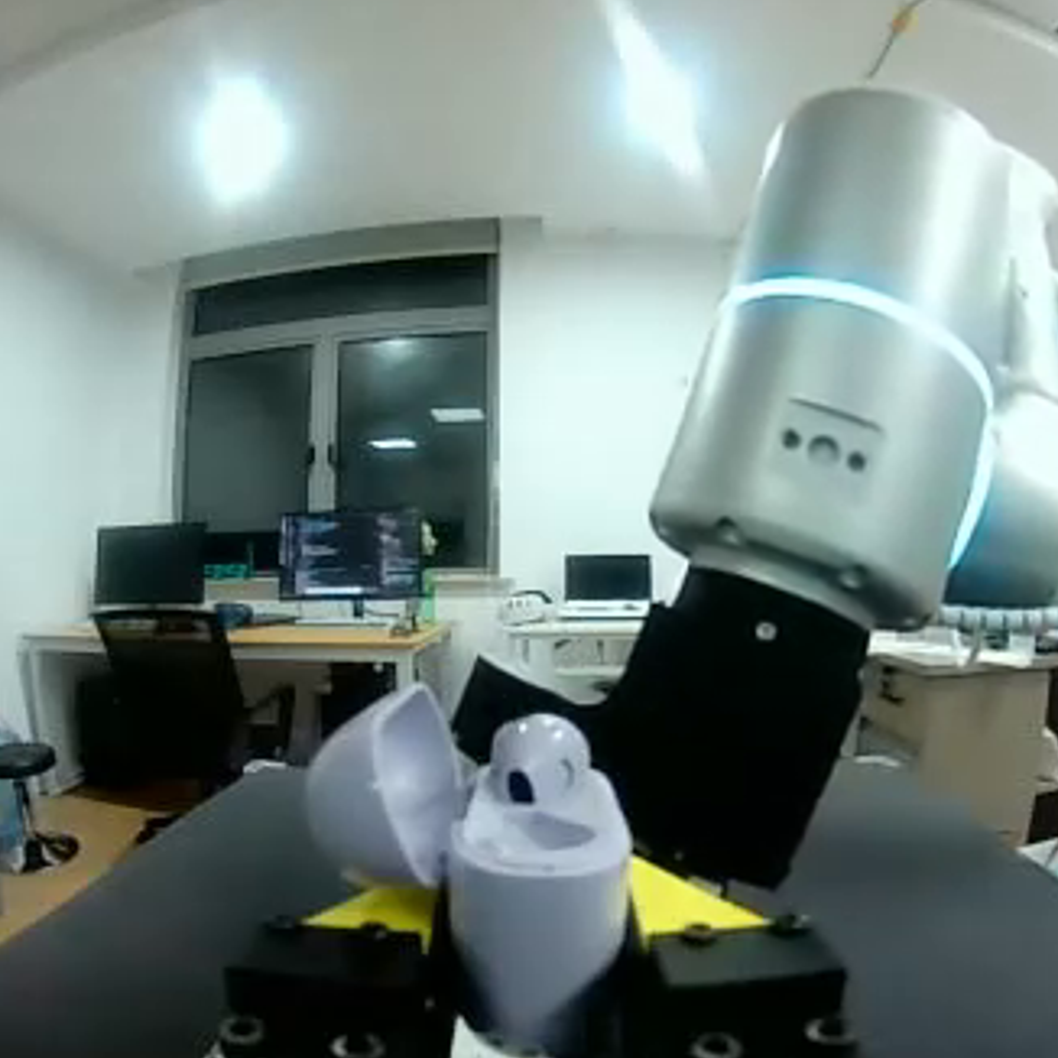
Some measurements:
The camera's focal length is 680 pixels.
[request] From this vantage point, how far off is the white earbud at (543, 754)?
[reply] About 101 mm.
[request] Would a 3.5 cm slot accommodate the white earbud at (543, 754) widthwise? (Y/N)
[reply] Y.
